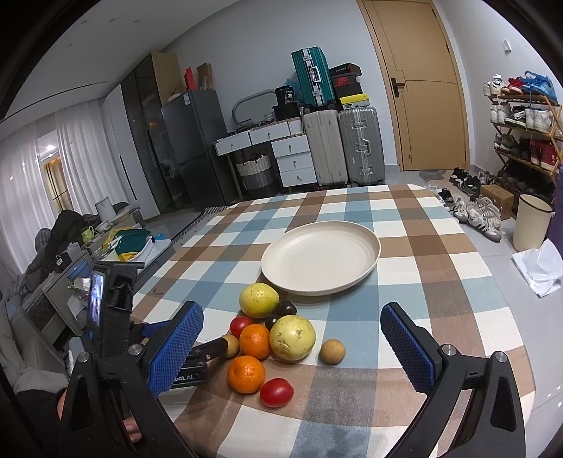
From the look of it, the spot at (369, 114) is 158 centimeters from the camera.
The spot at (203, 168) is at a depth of 225 centimeters.
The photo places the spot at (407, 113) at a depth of 192 centimeters.
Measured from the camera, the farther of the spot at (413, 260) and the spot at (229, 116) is the spot at (229, 116).
